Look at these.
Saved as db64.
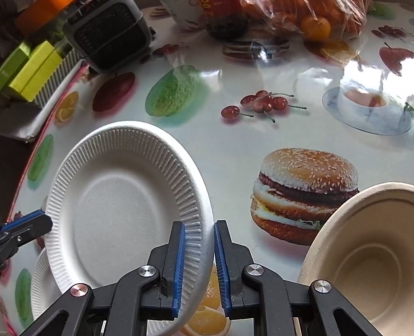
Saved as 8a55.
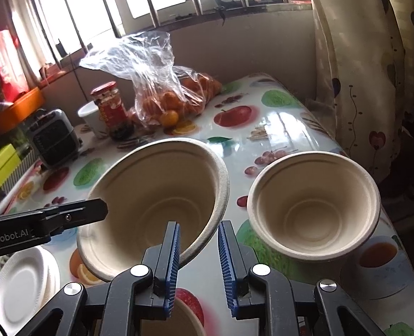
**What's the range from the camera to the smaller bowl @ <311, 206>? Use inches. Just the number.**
9

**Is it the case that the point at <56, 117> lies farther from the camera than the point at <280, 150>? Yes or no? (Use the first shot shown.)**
Yes

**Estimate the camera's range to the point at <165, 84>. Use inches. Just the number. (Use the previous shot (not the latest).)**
11

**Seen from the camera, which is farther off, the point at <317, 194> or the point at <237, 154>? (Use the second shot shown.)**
point at <237, 154>

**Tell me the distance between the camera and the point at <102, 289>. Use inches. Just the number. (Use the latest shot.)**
3

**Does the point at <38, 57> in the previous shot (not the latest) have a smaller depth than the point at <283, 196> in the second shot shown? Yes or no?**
No

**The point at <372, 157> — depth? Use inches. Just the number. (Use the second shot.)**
16

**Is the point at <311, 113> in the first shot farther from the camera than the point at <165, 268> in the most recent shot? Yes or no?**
Yes

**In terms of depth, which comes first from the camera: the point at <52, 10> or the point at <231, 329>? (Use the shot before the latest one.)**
point at <231, 329>

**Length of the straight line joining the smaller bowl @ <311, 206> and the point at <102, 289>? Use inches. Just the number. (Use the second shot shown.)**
9

